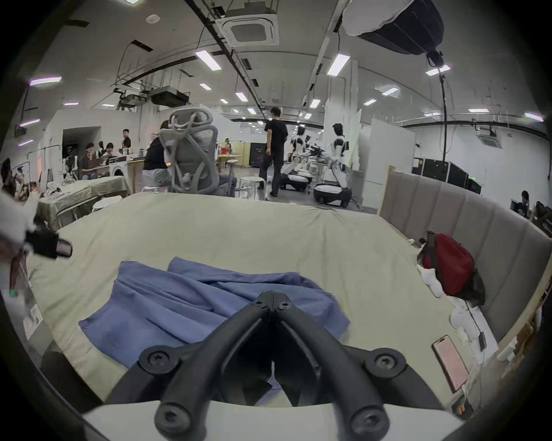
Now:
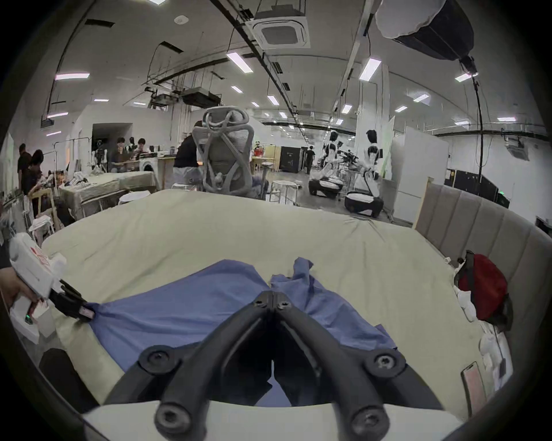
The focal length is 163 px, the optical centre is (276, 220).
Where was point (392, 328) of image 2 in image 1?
[349, 305]
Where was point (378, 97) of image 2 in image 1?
[346, 91]
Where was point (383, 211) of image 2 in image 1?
[352, 201]
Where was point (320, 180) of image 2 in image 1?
[289, 174]
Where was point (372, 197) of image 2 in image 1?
[340, 188]
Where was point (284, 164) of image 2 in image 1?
[254, 160]
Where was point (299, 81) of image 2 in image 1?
[267, 77]
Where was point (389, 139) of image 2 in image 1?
[356, 132]
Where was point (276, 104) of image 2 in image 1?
[244, 100]
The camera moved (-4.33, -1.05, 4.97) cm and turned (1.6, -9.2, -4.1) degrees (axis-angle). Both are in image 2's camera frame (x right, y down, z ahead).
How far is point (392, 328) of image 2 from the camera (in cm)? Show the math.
Match in image 1: (349, 305)
Lens distortion: too large to triangulate
Depth by eye ≈ 25.3 cm
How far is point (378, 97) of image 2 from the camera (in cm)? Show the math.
Match in image 1: (346, 91)
Lens distortion: too large to triangulate
Depth by eye ≈ 379.9 cm
